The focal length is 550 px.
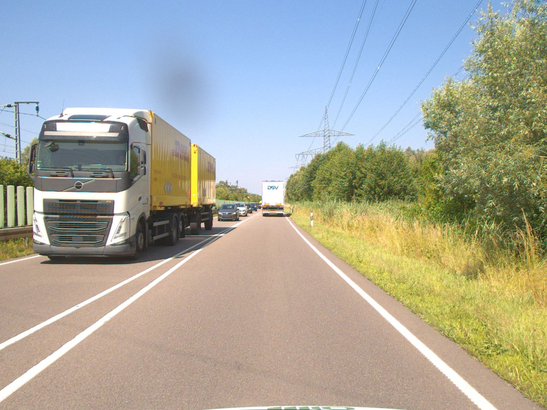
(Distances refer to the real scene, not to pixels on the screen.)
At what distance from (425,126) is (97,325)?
15.7 metres

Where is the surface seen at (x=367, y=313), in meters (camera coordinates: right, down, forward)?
(1.33, 1.46, 7.76)

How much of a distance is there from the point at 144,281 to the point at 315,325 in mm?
4936

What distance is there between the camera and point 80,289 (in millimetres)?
9860

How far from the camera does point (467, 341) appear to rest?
20.2 ft

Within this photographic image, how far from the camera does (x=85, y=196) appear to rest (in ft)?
47.7

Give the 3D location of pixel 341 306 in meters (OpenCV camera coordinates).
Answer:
(1.02, 1.46, 8.29)

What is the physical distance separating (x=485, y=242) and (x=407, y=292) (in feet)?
9.82

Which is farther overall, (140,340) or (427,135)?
(427,135)

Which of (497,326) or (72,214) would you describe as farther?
(72,214)

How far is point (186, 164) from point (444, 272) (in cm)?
1330

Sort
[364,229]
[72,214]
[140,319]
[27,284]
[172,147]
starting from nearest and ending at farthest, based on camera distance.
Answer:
1. [140,319]
2. [27,284]
3. [72,214]
4. [172,147]
5. [364,229]

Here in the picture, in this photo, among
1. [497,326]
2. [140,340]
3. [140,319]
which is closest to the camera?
[140,340]

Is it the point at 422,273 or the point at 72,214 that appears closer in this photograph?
the point at 422,273

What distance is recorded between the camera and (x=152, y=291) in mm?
9564

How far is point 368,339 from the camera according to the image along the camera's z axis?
6341 millimetres

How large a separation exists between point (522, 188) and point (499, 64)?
19.3ft

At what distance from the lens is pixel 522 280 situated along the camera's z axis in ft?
29.9

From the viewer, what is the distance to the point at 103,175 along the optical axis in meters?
14.5

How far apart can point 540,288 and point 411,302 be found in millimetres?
2233

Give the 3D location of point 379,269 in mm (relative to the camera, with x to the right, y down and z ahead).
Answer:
(2344, 1354, 12144)

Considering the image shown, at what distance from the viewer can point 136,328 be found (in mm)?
6743

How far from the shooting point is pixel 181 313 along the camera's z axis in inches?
302
